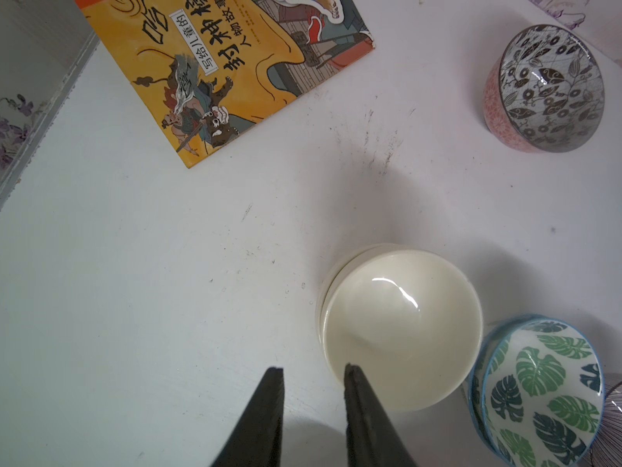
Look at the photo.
Along the camera's viewing axis, the picture book located at [229, 73] is 0.251 metres out.
In this image, the depth of the point at [434, 299] is roughly 0.200 metres.
The camera is separated from the point at [320, 288] by 0.263 metres.
Judging by eye, the point at [198, 140] is 0.248 metres from the camera.
The vector from the picture book located at [229, 73] to the point at [380, 34] has a length of 0.168 metres.
